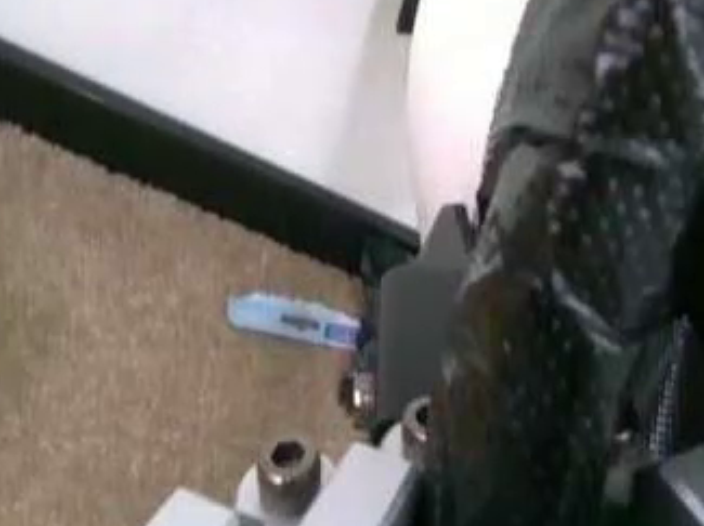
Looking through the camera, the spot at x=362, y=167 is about 52 centimetres away.
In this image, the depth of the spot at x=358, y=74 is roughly 47 centimetres.
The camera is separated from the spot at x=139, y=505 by 43 centimetres.
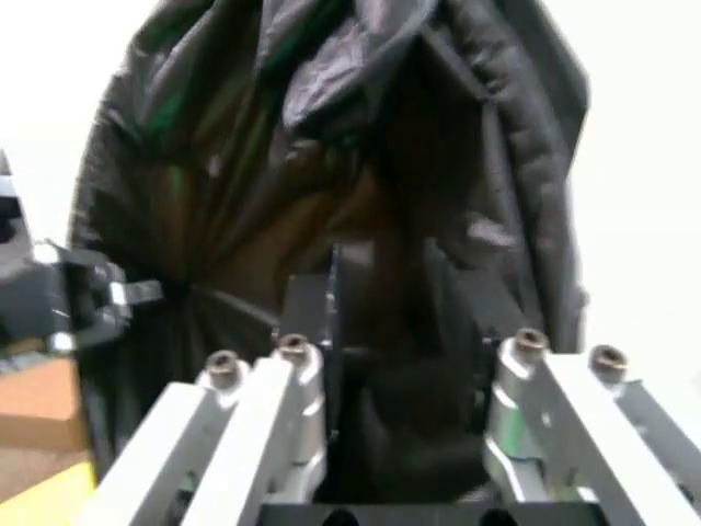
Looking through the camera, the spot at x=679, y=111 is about 41 centimetres away.
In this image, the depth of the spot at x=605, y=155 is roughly 44 centimetres.
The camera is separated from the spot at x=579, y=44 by 41 centimetres.
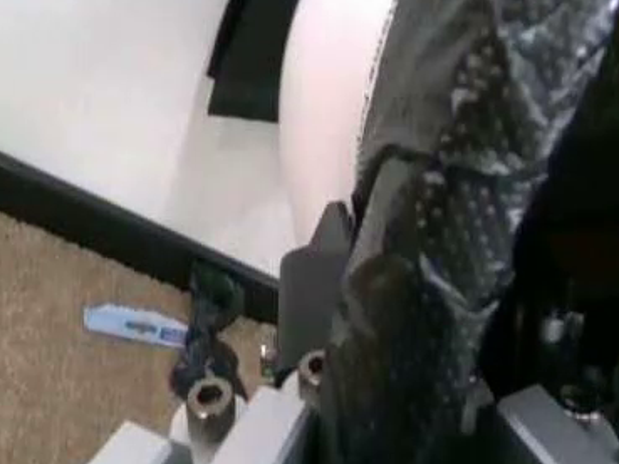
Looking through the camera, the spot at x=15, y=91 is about 45 centimetres away.
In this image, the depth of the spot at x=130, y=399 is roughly 50 centimetres.
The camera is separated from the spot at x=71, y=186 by 51 centimetres.
